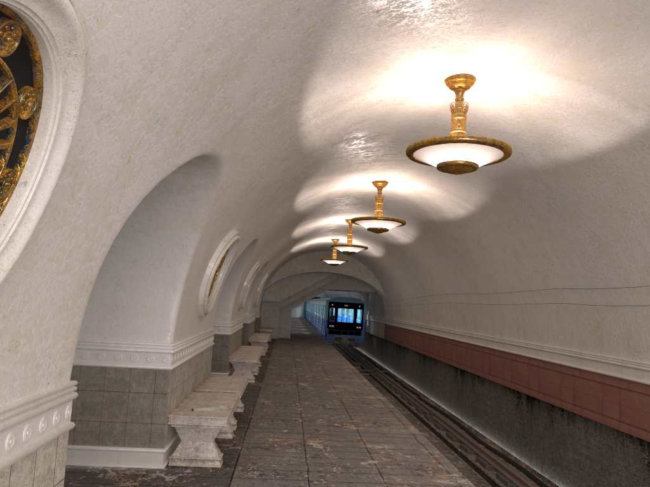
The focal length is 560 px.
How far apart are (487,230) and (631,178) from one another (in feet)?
14.3

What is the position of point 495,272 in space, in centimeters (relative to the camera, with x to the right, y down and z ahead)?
(339, 58, 1121)

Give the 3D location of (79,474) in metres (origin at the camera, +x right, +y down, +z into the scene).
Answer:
(-2.32, 2.18, 5.30)

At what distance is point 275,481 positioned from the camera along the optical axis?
5.42 metres

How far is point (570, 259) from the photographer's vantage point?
8212mm

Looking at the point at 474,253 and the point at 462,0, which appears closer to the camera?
the point at 462,0

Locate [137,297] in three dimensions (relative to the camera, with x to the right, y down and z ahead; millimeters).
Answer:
(-1923, 550, 5772)

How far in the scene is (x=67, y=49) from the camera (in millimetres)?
1789

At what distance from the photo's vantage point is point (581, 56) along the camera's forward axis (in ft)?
15.5

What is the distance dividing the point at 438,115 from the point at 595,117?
5.67 feet

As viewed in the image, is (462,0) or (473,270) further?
(473,270)

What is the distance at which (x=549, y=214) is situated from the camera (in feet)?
26.2

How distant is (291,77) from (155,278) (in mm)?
2658

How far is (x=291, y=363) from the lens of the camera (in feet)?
51.7

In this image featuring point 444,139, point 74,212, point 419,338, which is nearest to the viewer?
point 74,212

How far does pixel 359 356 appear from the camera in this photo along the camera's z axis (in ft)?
92.8

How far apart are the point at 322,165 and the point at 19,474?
6.17 m

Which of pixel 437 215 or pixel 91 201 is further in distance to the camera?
pixel 437 215

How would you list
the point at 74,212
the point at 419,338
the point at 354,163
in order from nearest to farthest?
the point at 74,212 → the point at 354,163 → the point at 419,338

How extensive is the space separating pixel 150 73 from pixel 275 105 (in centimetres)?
207

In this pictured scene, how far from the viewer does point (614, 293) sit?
742 cm

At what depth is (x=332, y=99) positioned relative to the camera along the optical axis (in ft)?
17.7

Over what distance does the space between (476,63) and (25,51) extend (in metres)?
4.23
